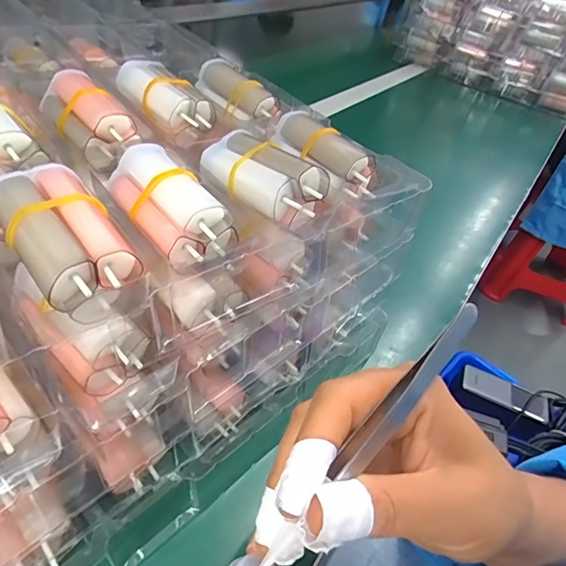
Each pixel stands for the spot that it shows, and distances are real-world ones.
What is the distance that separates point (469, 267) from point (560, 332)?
51.72 inches

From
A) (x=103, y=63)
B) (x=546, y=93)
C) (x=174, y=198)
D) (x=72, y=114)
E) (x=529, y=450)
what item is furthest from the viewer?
(x=546, y=93)

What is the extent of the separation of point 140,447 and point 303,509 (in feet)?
0.37

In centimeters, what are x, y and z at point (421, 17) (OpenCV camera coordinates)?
(26.0, -49.9, 82.2)

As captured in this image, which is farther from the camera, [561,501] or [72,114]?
[72,114]

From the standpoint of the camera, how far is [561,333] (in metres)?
1.50

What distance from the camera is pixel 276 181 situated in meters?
0.20

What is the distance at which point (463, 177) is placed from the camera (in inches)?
35.78

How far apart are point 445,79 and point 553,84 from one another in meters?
0.20

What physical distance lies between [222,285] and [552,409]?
0.61 meters

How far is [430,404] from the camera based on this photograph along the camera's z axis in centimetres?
17.1

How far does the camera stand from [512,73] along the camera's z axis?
0.86 metres

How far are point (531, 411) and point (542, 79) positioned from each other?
2.106 feet

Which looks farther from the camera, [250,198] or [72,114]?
[72,114]

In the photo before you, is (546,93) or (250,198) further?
(546,93)

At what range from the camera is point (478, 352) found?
1538mm

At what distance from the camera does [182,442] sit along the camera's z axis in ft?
0.76

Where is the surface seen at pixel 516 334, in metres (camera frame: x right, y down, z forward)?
(0.803, 0.176, 1.497)

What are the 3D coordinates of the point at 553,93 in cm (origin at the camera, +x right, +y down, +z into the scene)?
(53.6, -37.4, 86.4)

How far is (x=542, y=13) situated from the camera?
830 millimetres

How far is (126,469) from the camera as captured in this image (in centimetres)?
21.5

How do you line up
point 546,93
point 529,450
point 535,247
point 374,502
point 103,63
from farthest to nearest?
point 535,247 > point 546,93 > point 529,450 > point 103,63 > point 374,502

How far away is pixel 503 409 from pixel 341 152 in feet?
1.77
